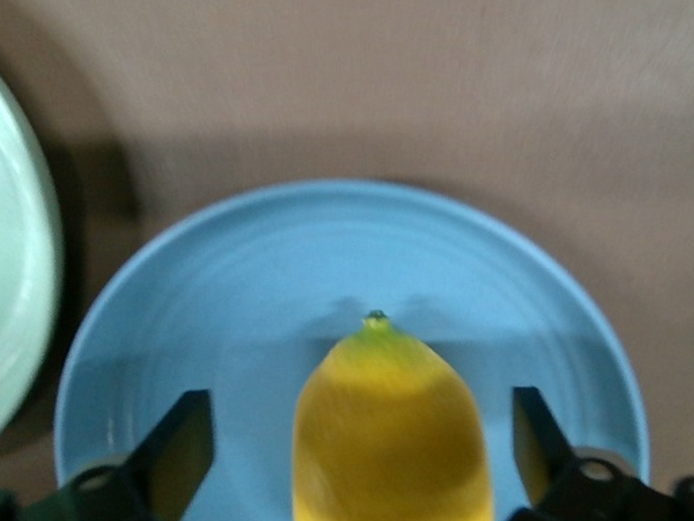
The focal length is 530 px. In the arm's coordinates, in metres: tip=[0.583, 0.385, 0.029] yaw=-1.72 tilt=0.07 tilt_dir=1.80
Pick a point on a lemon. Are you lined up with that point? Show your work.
Lemon: at (388, 435)
Where the gripper would land: (363, 397)
Error right in the picture ≈ 0.009 m
Error up in the picture ≈ -0.001 m
Picture right, in the arm's axes = (cos(yaw), sin(yaw)) = (cos(-1.72), sin(-1.72)) = (-0.149, -0.989)
Picture up, in the arm's axes = (-sin(yaw), cos(yaw)) = (0.989, -0.149)
Move = error right × picture right + error up × picture up = 0.009 × (-0.149, -0.989) + (-0.001) × (0.989, -0.149) = (-0.002, -0.009) m
New position = tip + move = (0.583, 0.385) + (-0.002, -0.009) = (0.581, 0.376) m
Length of the move = √((-0.002)² + (-0.009)²) = 0.009 m
Lined up (within 0.02 m)? 0.009 < 0.02, so yes
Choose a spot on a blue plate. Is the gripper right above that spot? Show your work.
Blue plate: at (233, 286)
Where the gripper would land: (363, 397)
Error right in the picture ≈ -0.052 m
Error up in the picture ≈ 0.027 m
Picture right, in the arm's axes = (cos(yaw), sin(yaw)) = (cos(-1.72), sin(-1.72)) = (-0.149, -0.989)
Picture up, in the arm's axes = (-sin(yaw), cos(yaw)) = (0.989, -0.149)
Move = error right × picture right + error up × picture up = -0.052 × (-0.149, -0.989) + 0.027 × (0.989, -0.149) = (0.034, 0.047) m
New position = tip + move = (0.583, 0.385) + (0.034, 0.047) = (0.617, 0.432) m
Length of the move = √(0.034² + 0.047²) = 0.058 m
Lined up (within 0.02 m)? 0.058 ≥ 0.02, so no
